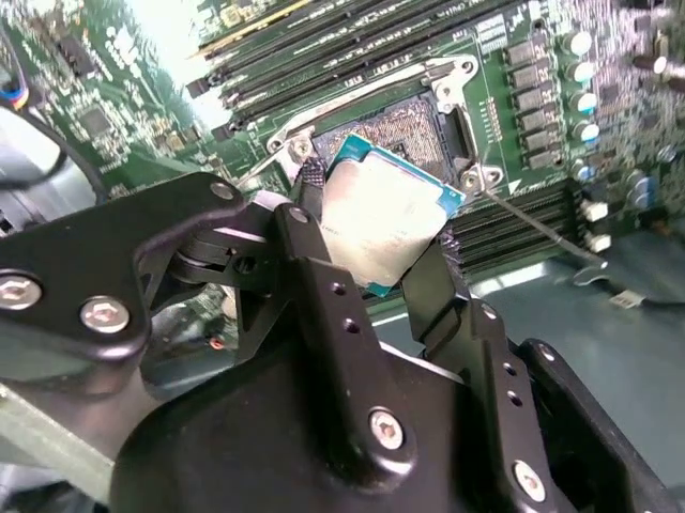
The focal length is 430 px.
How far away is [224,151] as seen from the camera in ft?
0.68

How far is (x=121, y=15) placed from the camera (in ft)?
0.58

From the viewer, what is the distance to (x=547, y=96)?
192 millimetres

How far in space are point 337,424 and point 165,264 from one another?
0.05 meters

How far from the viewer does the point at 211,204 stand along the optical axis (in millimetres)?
96

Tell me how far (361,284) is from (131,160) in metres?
0.14

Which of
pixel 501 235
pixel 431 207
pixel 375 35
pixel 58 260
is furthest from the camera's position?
pixel 501 235

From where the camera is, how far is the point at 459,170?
0.689 feet

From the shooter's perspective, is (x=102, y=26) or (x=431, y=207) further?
(x=102, y=26)

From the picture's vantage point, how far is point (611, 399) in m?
0.17

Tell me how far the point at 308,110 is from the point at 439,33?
0.07 metres

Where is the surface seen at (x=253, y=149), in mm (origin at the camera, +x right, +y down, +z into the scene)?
(-43, -52, 208)

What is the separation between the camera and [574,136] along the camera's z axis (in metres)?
0.20

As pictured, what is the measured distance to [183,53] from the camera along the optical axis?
0.18 metres

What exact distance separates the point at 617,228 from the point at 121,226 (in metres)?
0.25

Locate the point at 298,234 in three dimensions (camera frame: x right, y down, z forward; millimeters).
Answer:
(-10, -5, 100)

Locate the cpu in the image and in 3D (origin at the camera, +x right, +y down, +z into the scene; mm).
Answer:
[383,214], at (14, -14, 144)

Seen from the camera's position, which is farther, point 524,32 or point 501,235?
point 501,235
